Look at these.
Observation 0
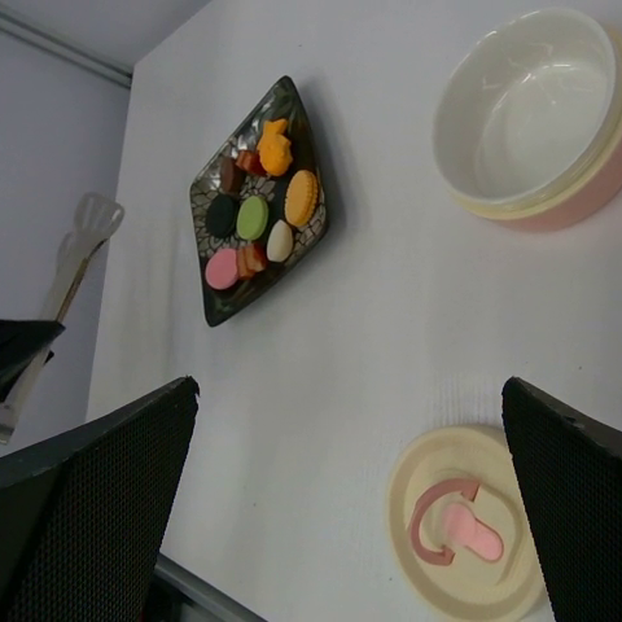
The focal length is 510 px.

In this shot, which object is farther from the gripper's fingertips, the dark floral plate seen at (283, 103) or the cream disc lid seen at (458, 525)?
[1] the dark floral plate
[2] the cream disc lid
1
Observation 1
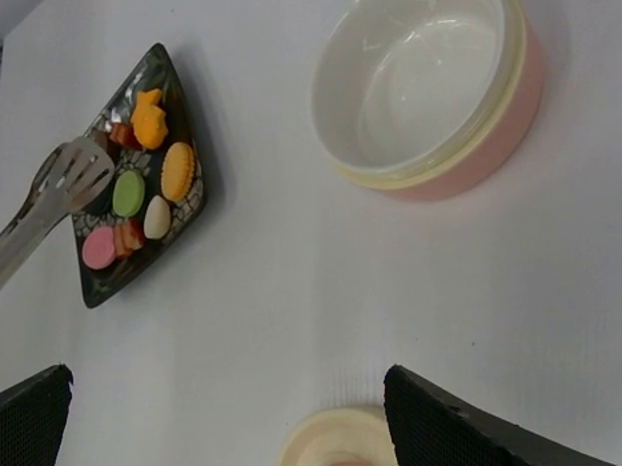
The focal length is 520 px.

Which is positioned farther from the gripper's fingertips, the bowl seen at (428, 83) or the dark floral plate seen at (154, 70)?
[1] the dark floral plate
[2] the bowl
1
